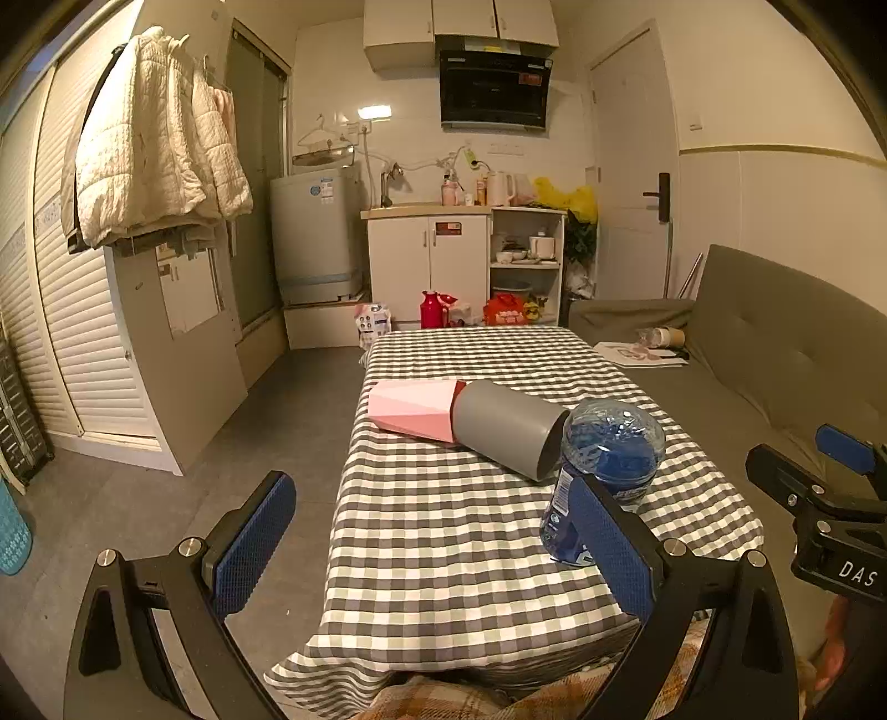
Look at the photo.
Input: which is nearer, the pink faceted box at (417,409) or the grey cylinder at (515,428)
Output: grey cylinder
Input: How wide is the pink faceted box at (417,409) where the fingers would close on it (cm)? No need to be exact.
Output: 6
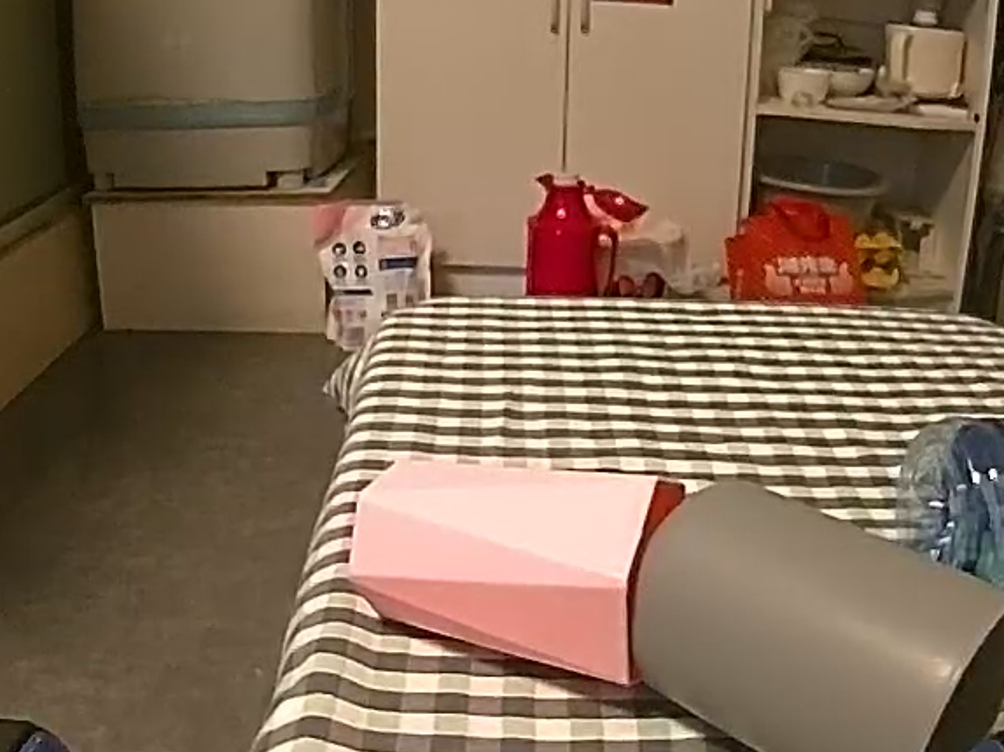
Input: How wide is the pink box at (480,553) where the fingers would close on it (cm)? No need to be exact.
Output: 6
